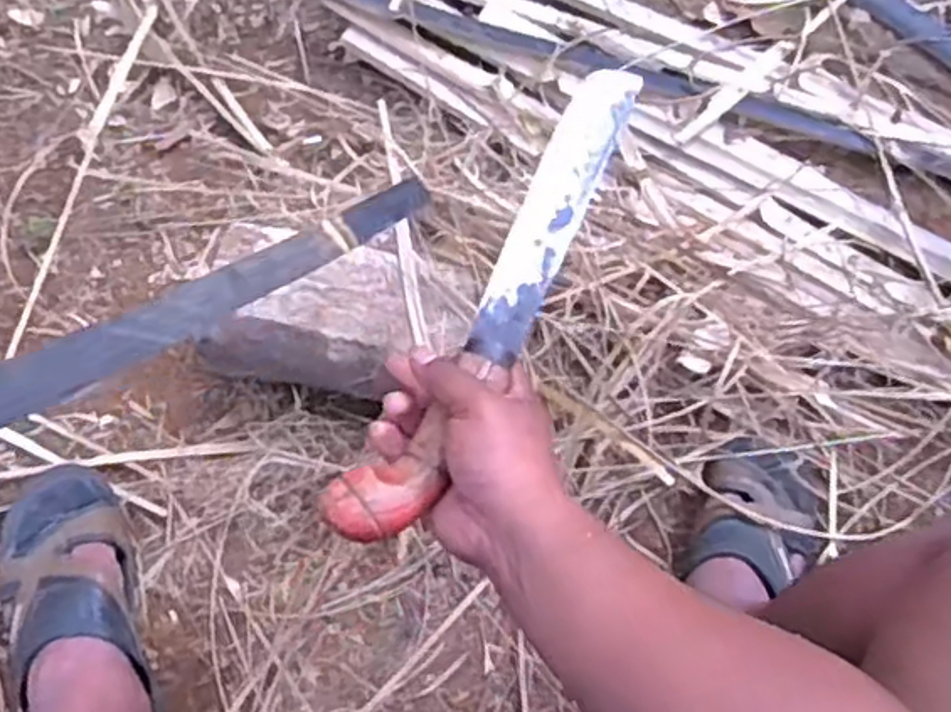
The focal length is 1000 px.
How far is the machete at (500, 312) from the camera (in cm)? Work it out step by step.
Edges: (643, 80), (355, 537)
Real size ≈ 32.7 cm
Apparent size = √((643 − 355)² + (537 − 80)²) = 540 px
Distance from the camera = focal length × real size / apparent size = 1000 × 32.7 / 540 = 60.6 cm
